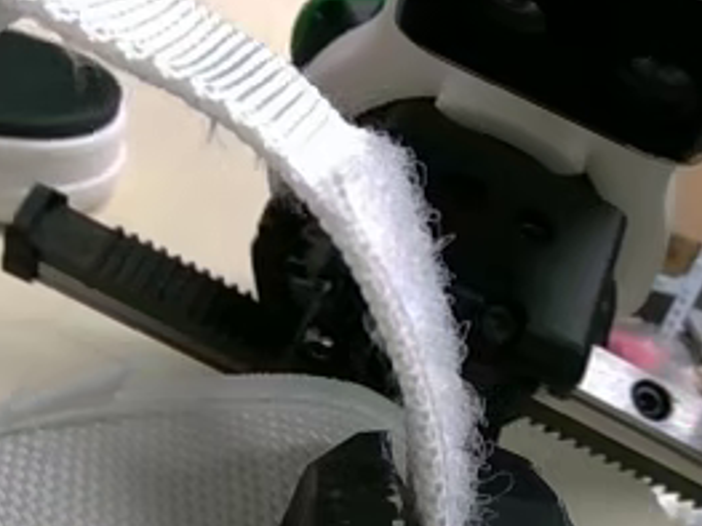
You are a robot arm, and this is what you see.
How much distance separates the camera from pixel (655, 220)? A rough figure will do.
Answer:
0.15 meters
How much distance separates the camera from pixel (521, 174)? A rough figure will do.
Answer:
0.14 meters
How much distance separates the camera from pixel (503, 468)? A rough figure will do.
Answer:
0.08 meters
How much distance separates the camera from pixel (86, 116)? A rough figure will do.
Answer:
0.29 meters
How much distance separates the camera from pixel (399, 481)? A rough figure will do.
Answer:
0.08 meters
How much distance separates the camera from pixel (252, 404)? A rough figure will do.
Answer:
0.11 meters
